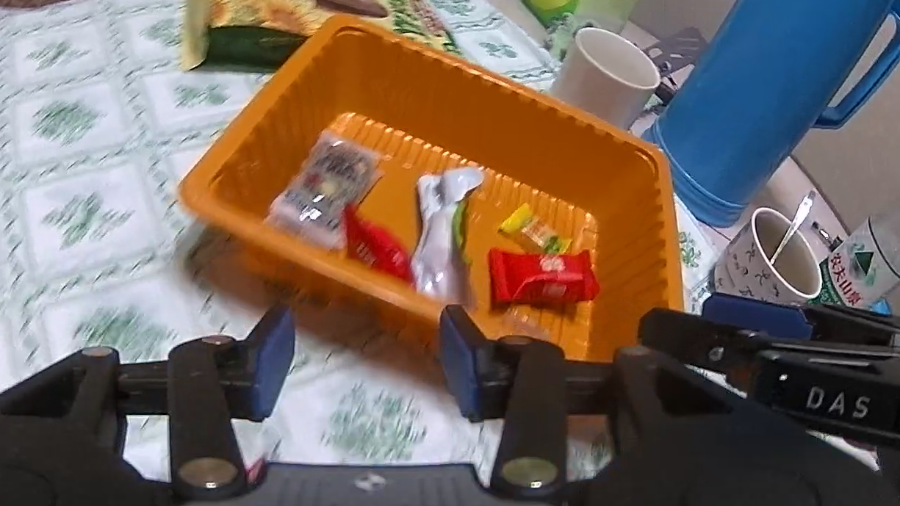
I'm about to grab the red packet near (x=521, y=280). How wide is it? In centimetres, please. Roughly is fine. It's about 3 centimetres across.
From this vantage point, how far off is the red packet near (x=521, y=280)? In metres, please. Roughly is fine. The camera is 0.31 metres from the red packet near (x=521, y=280).
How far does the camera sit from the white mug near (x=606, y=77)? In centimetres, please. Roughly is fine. Its depth is about 40 centimetres.
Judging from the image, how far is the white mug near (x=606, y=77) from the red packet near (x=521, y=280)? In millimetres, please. 190 millimetres or so.
